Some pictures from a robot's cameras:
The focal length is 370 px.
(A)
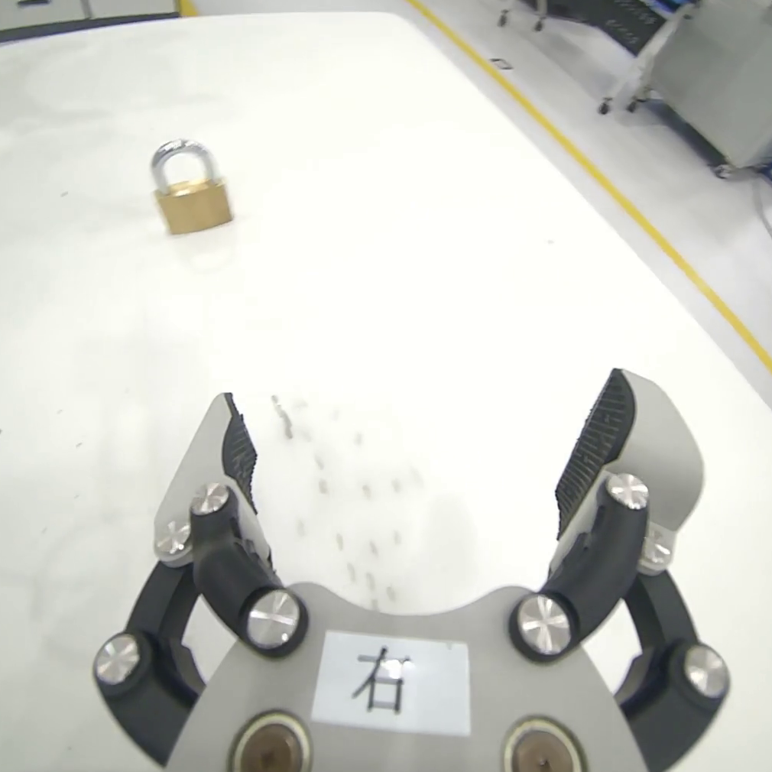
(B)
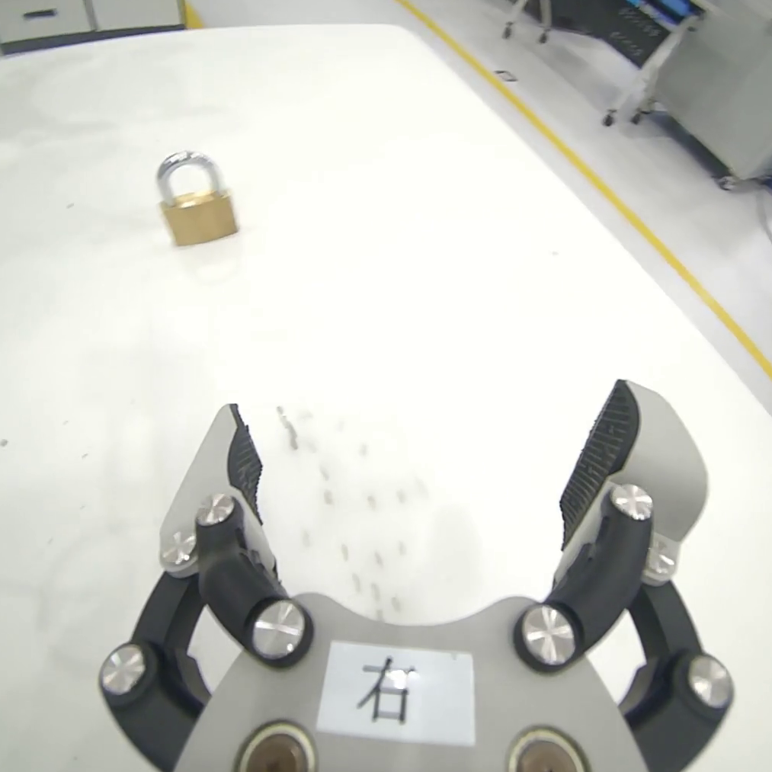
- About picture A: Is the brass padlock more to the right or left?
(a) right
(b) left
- b
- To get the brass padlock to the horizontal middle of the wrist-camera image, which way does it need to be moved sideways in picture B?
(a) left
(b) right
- b
